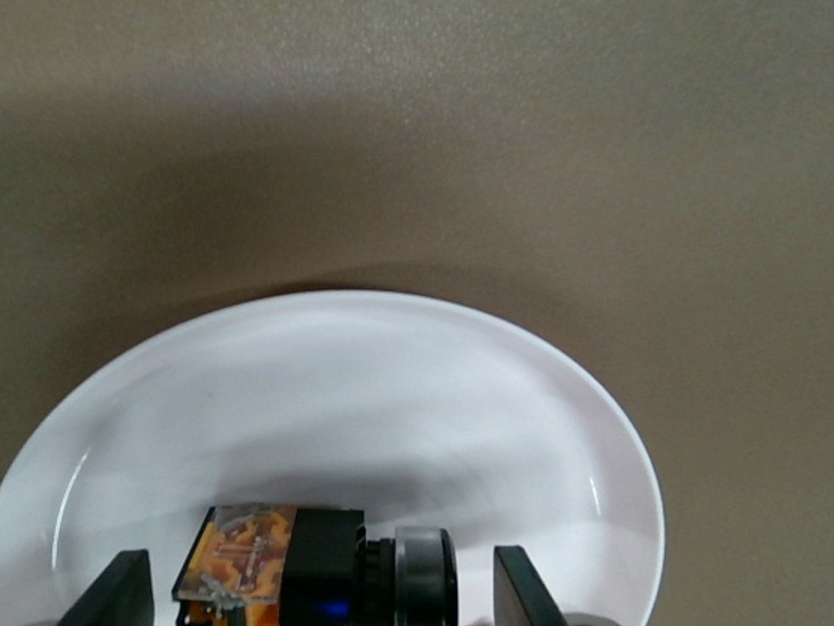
Prompt: Report the depth value at the switch at (306, 587).
1. 5 inches
2. 8 inches
Response: 1

